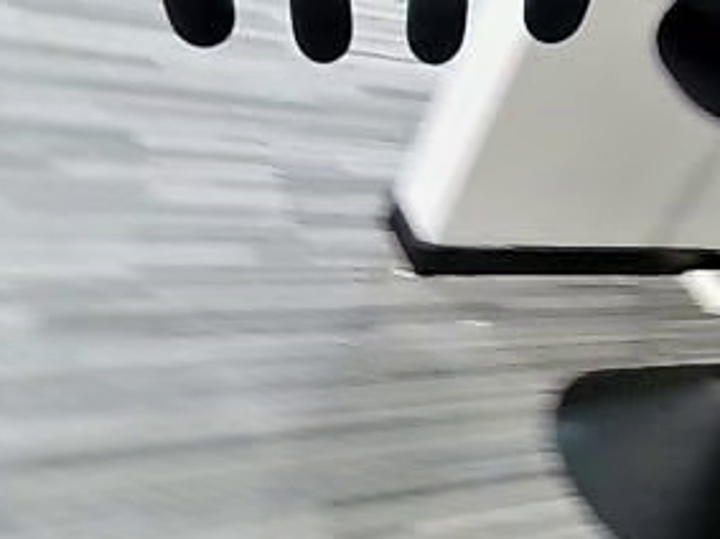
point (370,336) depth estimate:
33.3 inches
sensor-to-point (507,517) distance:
28.5 inches
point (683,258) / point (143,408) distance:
28.0 inches
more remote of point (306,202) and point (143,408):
point (306,202)
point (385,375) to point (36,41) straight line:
26.3 inches
